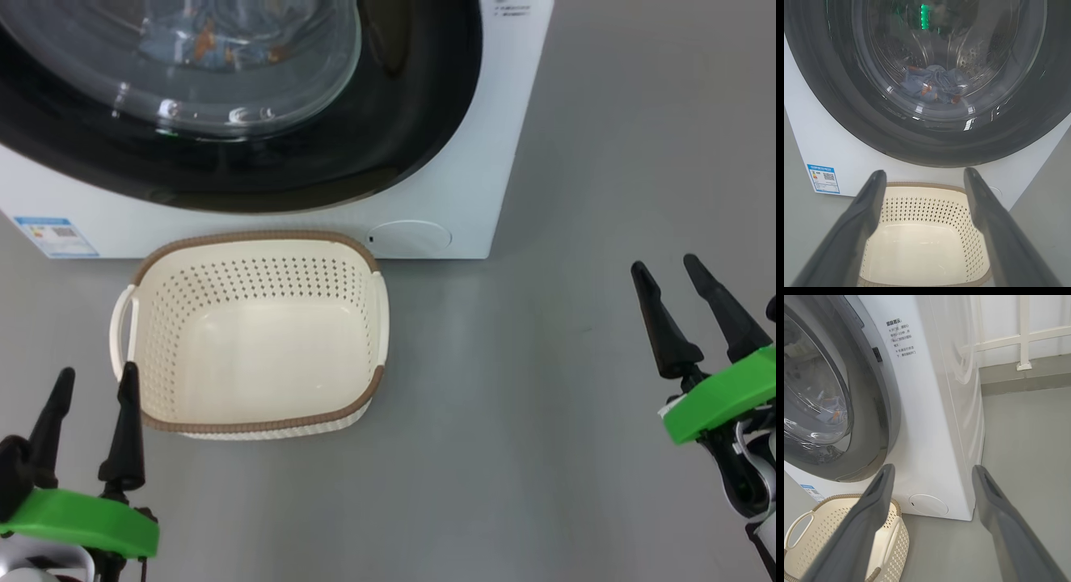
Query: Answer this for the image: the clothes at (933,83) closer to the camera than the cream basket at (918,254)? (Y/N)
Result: Y
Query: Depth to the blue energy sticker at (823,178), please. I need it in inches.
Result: 18.8 inches
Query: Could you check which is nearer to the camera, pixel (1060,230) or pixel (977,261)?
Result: pixel (977,261)
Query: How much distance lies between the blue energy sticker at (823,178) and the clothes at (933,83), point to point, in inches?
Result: 13.7 inches
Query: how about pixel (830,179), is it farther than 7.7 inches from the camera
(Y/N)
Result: Y
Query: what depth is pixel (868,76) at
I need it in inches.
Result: 13.1 inches
